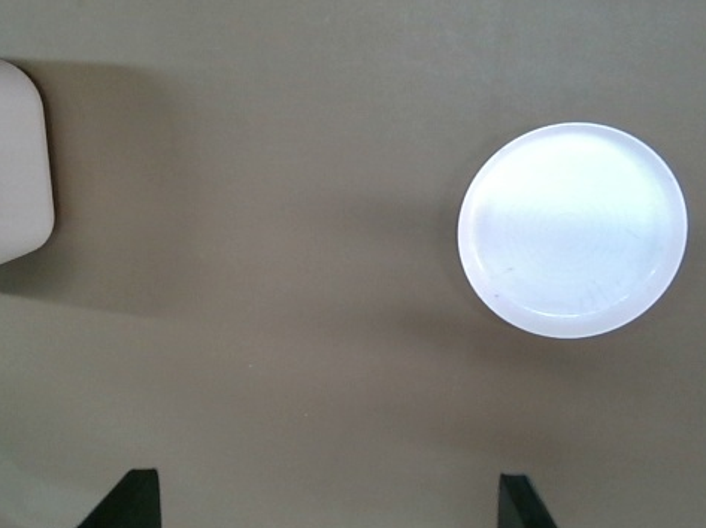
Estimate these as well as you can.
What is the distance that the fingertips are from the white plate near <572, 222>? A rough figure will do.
0.39 m.
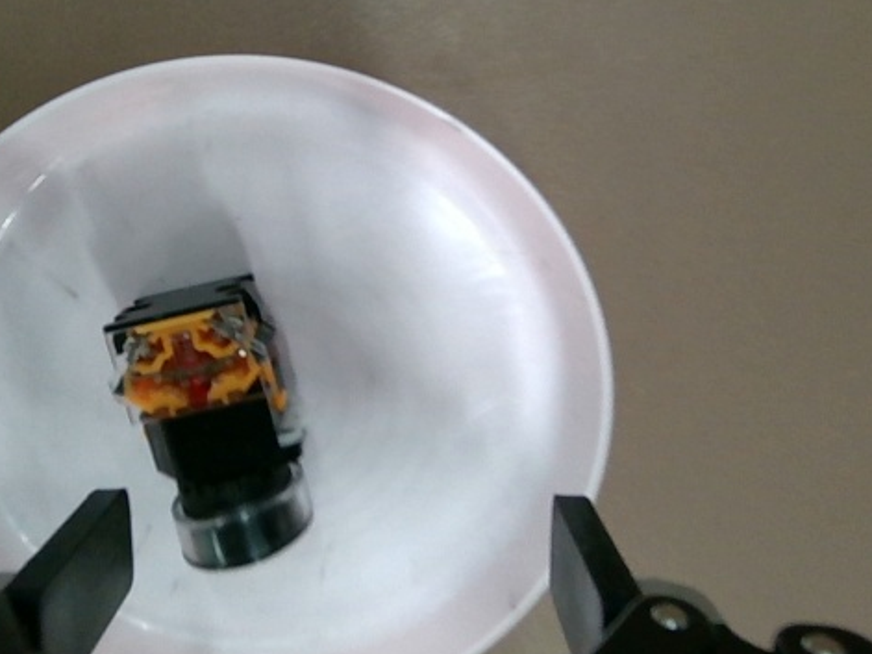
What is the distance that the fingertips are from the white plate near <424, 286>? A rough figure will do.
0.06 m.
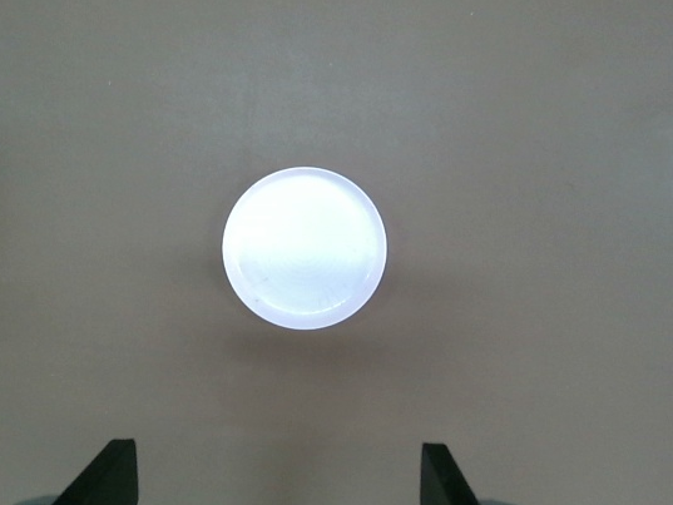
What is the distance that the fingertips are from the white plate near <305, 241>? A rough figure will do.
0.41 m.
